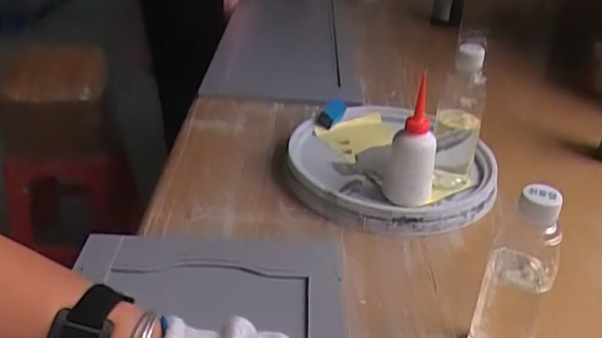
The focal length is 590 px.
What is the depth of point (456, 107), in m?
0.721
